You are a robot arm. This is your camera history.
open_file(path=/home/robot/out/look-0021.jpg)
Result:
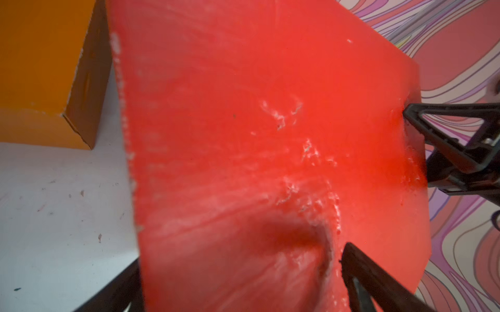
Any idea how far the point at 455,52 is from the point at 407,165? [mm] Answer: Around 616 mm.
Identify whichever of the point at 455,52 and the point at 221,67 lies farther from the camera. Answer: The point at 455,52.
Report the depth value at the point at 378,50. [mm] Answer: Around 177 mm.
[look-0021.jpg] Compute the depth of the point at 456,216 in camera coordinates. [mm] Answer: Around 500 mm.
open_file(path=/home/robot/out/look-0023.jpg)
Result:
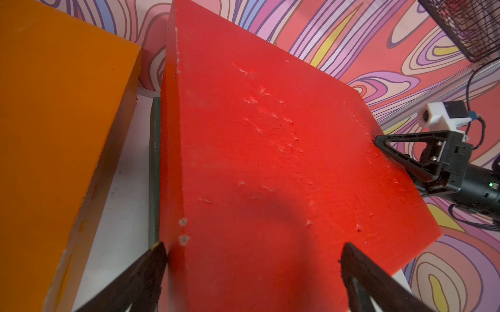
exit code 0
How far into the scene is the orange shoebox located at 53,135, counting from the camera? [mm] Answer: Around 162 mm.
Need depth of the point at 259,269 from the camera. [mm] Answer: Around 89 mm.
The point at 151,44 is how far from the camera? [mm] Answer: Around 324 mm.
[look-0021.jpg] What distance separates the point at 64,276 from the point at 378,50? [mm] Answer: Around 433 mm.
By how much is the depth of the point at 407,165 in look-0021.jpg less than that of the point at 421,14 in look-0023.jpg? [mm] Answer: 174 mm.
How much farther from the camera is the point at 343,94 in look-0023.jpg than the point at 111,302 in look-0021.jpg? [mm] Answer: 218 mm.
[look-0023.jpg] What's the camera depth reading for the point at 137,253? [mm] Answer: Around 245 mm.
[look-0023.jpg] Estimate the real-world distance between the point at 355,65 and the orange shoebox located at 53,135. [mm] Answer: Around 575 mm.
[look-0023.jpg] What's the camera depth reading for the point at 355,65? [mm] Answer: Around 454 mm.
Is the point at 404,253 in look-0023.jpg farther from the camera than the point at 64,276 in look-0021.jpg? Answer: No.
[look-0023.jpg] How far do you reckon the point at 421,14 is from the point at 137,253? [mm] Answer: Around 674 mm.
